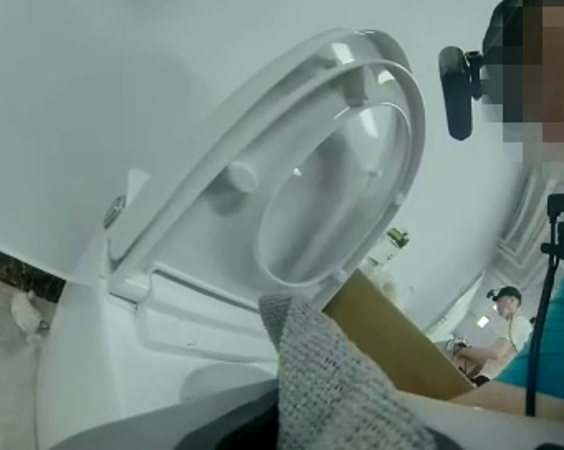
the point at (204, 285) observed depth: 30.4 cm.
the point at (498, 210) vs the point at (159, 217) closest: The point at (159, 217).
the point at (169, 401) depth (from camera): 19.2 cm.
greater camera distance (the point at (232, 174), the point at (136, 151)): The point at (136, 151).
depth of the point at (151, 202): 23.8 cm.
est. distance the point at (498, 210) to the point at (136, 151): 280.7 cm.
Distance (the point at (159, 217), the point at (151, 202)): 1.8 cm.
the point at (232, 174) ↔ the point at (204, 285) distance: 14.9 cm.
